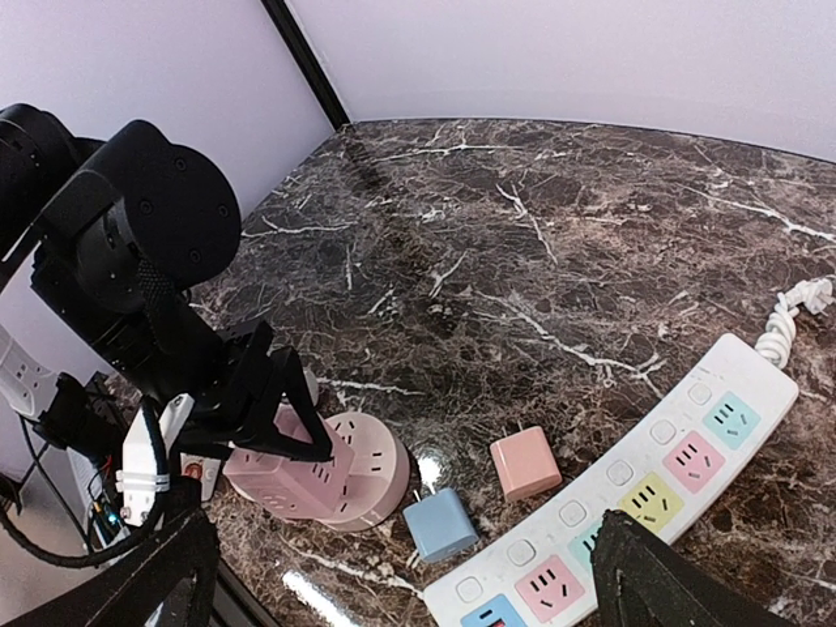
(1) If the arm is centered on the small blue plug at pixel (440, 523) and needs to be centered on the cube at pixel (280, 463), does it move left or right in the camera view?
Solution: left
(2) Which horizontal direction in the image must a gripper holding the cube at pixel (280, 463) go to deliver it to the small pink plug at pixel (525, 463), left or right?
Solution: right
